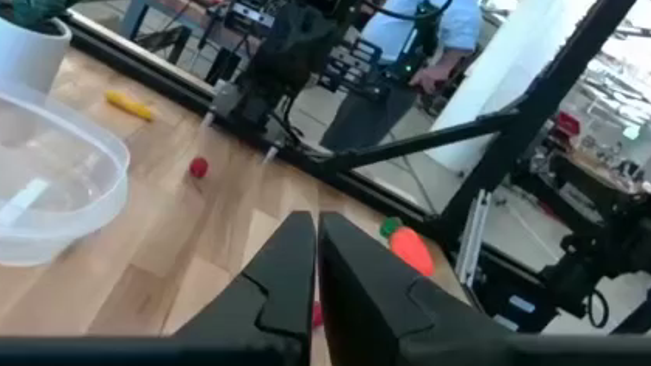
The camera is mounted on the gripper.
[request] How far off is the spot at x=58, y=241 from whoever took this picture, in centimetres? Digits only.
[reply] 32.0
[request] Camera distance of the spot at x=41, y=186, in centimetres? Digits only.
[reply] 38.2
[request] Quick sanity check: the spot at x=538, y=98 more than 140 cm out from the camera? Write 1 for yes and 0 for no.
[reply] 0
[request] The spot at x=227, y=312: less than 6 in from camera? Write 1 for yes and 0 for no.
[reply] 1
